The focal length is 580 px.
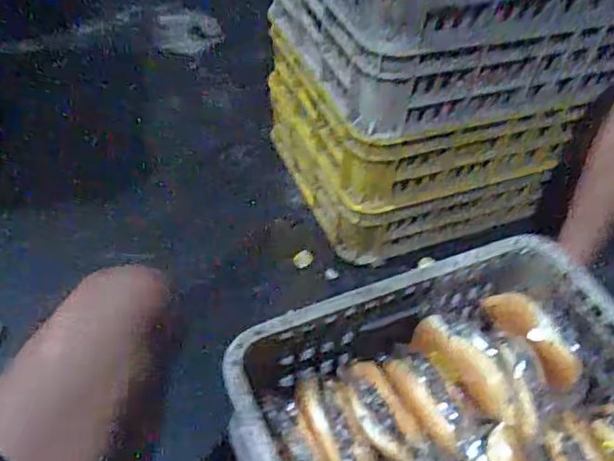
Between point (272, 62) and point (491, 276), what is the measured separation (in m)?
0.561

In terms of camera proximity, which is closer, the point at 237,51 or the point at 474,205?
the point at 474,205

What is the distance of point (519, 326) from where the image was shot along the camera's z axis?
620 mm

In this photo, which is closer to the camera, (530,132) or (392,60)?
(392,60)

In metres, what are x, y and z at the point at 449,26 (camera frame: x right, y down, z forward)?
(0.164, -0.232, 0.664)

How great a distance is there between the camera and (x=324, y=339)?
63.6 centimetres

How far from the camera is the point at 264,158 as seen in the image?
1.194 metres

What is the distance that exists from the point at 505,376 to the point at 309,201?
54.2 cm

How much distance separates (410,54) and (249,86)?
47.4cm

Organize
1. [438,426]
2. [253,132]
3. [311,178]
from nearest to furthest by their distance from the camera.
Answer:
[438,426]
[311,178]
[253,132]

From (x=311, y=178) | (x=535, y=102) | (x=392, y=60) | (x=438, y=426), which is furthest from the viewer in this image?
(x=311, y=178)

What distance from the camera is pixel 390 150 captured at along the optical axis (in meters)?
0.791

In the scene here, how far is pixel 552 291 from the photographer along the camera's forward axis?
63.6cm

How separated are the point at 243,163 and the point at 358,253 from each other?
0.371 m

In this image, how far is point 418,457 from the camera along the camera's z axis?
558mm

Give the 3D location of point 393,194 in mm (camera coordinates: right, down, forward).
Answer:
(129, -53, 853)

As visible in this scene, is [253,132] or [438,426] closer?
[438,426]

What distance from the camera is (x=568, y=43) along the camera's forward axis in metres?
0.744

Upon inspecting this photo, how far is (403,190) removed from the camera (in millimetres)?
855

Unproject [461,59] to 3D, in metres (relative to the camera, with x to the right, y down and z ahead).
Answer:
(0.189, -0.207, 0.704)

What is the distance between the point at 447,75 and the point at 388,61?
3.24 inches

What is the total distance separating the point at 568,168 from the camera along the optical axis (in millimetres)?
938

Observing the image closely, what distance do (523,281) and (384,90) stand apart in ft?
0.943
